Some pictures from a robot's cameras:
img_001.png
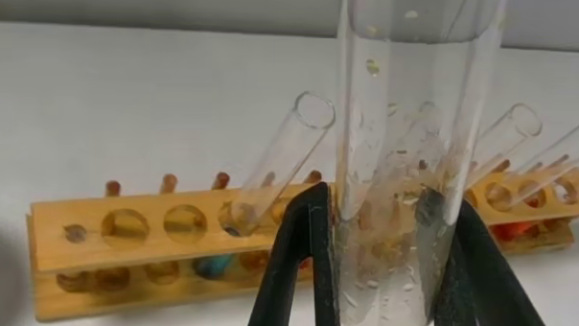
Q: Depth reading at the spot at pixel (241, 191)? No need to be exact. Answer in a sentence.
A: The spot at pixel (241, 191) sits about 33 centimetres away.
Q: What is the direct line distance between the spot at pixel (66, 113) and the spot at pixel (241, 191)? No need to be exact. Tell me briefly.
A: Roughly 17 centimetres in a straight line.
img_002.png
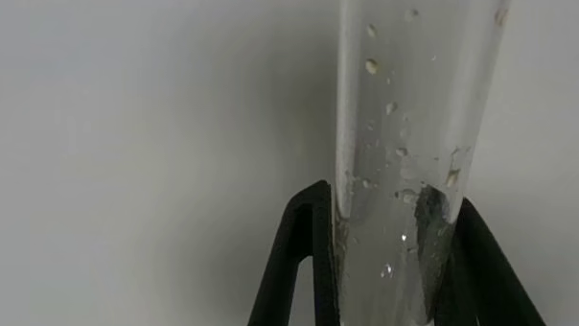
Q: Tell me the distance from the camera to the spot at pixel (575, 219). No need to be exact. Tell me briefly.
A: Estimated at 24 centimetres.
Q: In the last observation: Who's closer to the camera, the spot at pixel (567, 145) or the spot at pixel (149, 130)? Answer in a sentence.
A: That would be the spot at pixel (149, 130).
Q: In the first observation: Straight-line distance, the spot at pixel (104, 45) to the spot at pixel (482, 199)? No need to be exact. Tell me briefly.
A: Roughly 29 centimetres in a straight line.
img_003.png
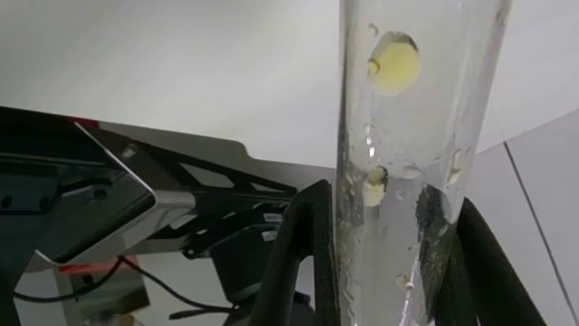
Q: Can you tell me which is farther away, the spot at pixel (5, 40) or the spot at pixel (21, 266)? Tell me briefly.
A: The spot at pixel (21, 266), I'd say.
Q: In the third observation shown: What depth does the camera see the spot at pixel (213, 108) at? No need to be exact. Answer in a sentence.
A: Its depth is about 41 centimetres.
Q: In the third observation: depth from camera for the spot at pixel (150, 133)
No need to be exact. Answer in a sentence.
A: Its depth is about 53 centimetres.
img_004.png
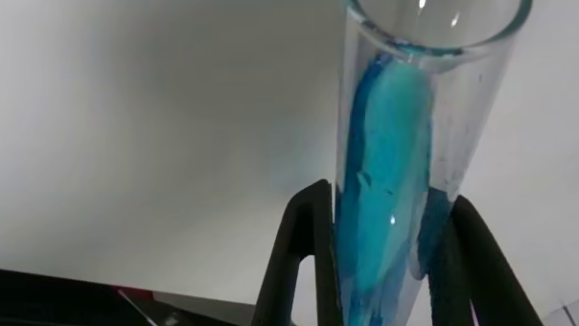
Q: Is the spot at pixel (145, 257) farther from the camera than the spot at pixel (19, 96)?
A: Yes
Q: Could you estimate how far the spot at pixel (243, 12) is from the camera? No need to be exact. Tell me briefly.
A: 21 centimetres.
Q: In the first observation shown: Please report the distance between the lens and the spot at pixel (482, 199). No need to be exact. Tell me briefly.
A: About 39 centimetres from the camera.
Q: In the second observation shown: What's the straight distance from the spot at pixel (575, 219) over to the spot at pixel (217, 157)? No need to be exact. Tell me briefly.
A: Around 15 centimetres, point to point.
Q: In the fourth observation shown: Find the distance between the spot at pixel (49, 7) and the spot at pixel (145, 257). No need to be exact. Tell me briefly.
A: roughly 16 centimetres
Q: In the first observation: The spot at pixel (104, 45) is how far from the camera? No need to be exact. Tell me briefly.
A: Maybe 47 centimetres.
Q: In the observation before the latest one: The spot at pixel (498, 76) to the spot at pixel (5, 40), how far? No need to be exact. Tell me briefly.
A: Just about 40 centimetres.
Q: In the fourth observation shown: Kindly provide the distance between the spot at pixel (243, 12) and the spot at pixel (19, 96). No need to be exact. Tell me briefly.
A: About 8 centimetres, straight-line.
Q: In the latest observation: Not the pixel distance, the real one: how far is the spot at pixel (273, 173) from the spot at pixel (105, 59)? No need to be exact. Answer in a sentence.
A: I get 11 centimetres.
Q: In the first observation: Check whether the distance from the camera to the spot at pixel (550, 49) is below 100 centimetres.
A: Yes
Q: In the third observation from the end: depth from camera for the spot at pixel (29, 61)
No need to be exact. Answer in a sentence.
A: Its depth is about 17 centimetres.
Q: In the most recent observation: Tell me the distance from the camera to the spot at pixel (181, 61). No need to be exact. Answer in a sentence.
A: It's 22 centimetres away.
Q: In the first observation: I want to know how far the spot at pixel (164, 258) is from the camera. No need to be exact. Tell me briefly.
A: Maybe 32 centimetres.
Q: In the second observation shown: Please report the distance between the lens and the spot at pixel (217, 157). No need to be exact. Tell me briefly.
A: Estimated at 20 centimetres.
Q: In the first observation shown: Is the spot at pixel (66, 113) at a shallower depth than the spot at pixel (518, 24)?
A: Yes
